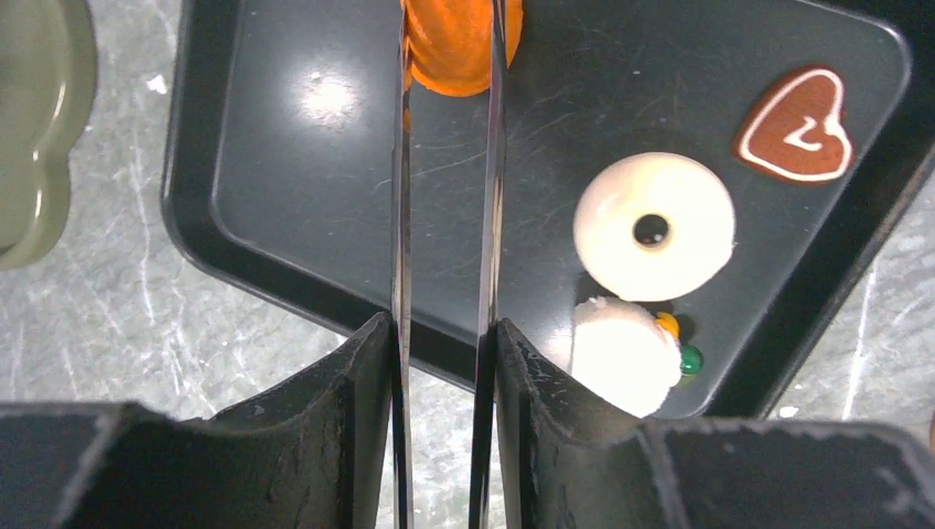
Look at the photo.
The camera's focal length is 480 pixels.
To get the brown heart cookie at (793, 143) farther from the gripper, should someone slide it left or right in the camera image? right
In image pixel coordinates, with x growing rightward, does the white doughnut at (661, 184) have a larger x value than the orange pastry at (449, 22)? yes
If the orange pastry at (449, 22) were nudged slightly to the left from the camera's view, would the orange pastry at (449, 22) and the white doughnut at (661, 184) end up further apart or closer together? further apart
